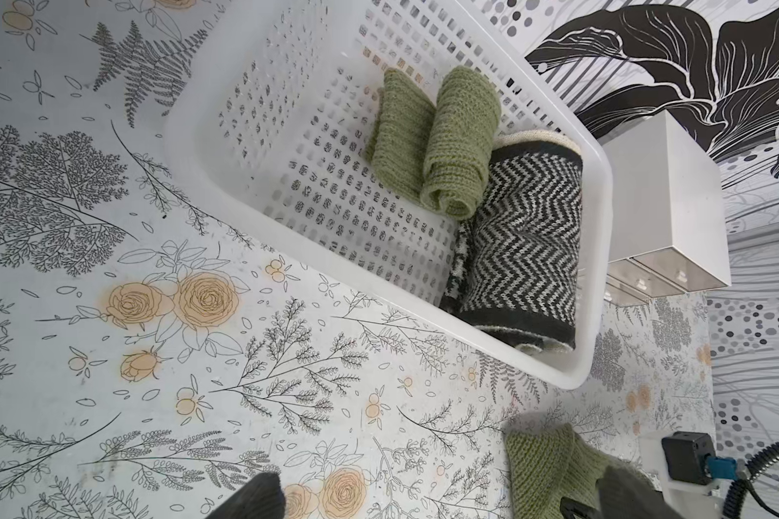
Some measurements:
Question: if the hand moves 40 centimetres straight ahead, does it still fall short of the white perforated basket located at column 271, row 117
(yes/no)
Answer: no

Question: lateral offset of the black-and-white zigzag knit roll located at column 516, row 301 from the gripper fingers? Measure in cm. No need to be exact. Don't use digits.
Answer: right by seven centimetres

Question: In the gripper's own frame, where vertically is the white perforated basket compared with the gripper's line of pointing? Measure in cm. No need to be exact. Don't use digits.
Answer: up by nine centimetres

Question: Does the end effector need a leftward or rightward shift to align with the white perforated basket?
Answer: left

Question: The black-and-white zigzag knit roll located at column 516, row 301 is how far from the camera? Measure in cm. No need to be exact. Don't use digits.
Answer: twenty-nine centimetres

